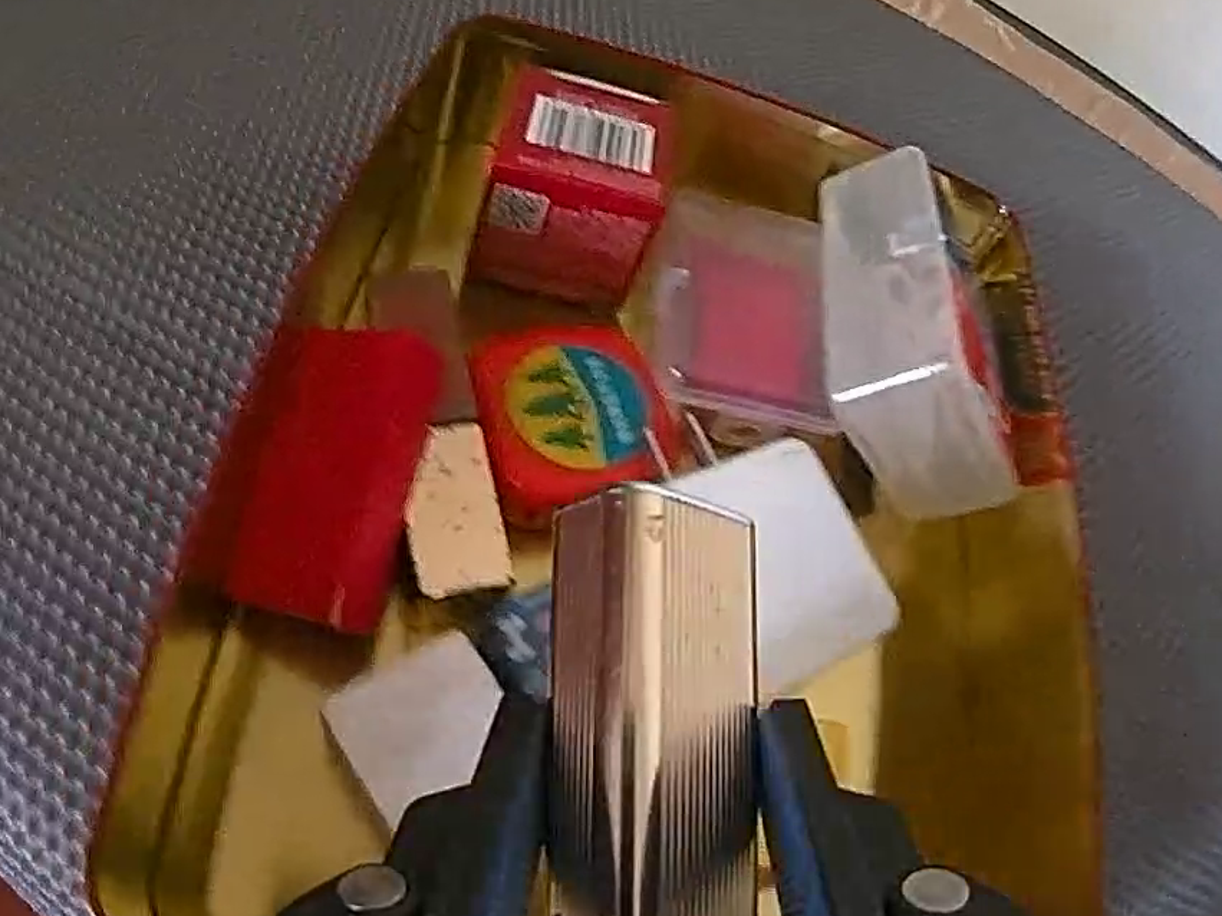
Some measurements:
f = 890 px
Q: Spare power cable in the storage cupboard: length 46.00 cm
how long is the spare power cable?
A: 46.00 cm
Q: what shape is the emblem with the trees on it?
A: round
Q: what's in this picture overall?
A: A gripper holds a shiny ribbed metallic object over a gold-coloured tin containing assorted small boxes and blocks.
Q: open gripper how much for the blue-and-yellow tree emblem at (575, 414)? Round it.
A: 3 cm.
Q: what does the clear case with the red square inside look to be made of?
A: It looks like transparent plastic.
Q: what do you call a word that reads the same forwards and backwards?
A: It's called a palindrome.
